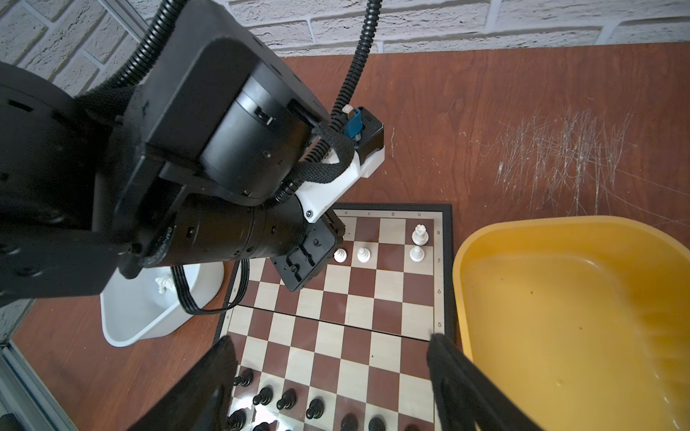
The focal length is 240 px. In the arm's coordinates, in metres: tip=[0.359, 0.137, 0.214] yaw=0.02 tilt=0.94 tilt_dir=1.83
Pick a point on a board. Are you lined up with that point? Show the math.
Board: pixel (334, 340)
Where the gripper would land if it went straight down: (383, 336)
Error right in the picture: about -0.056 m
Error up in the picture: about -0.003 m
Picture right, in the arm's axes = (cos(yaw), sin(yaw)) = (cos(0.02), sin(0.02)) = (1.000, 0.020)
Picture up, in the arm's axes = (-sin(yaw), cos(yaw)) = (-0.020, 1.000)
Move = error right * picture right + error up * picture up = -0.056 * (1.000, 0.020) + (-0.003) * (-0.020, 1.000) = (-0.056, -0.004) m
Goal = tip + move = (0.359, 0.137) + (-0.056, -0.004) = (0.303, 0.133) m
Length of the move = sqrt((-0.056)^2 + (-0.004)^2) = 0.056 m
Lined up (within 0.02 m)? 0.056 >= 0.02, so no
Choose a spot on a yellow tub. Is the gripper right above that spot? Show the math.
Yellow tub: pixel (573, 289)
Where the gripper would land if it went straight down: (383, 336)
Error right in the picture: about 0.186 m
Error up in the picture: about 0.038 m
Picture right, in the arm's axes = (cos(yaw), sin(yaw)) = (cos(0.02), sin(0.02)) = (1.000, 0.020)
Picture up, in the arm's axes = (-sin(yaw), cos(yaw)) = (-0.020, 1.000)
Move = error right * picture right + error up * picture up = 0.186 * (1.000, 0.020) + 0.038 * (-0.020, 1.000) = (0.185, 0.042) m
Goal = tip + move = (0.359, 0.137) + (0.185, 0.042) = (0.544, 0.179) m
Length of the move = sqrt(0.185^2 + 0.042^2) = 0.190 m
Lined up (within 0.02 m)? 0.190 >= 0.02, so no
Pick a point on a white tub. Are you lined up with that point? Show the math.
White tub: pixel (142, 313)
Where the gripper would land if it went straight down: (383, 336)
Error right in the picture: about -0.366 m
Error up in the picture: about 0.031 m
Picture right, in the arm's axes = (cos(yaw), sin(yaw)) = (cos(0.02), sin(0.02)) = (1.000, 0.020)
Picture up, in the arm's axes = (-sin(yaw), cos(yaw)) = (-0.020, 1.000)
Move = error right * picture right + error up * picture up = -0.366 * (1.000, 0.020) + 0.031 * (-0.020, 1.000) = (-0.367, 0.024) m
Goal = tip + move = (0.359, 0.137) + (-0.367, 0.024) = (-0.008, 0.161) m
Length of the move = sqrt((-0.367)^2 + 0.024^2) = 0.368 m
Lined up (within 0.02 m)? 0.368 >= 0.02, so no
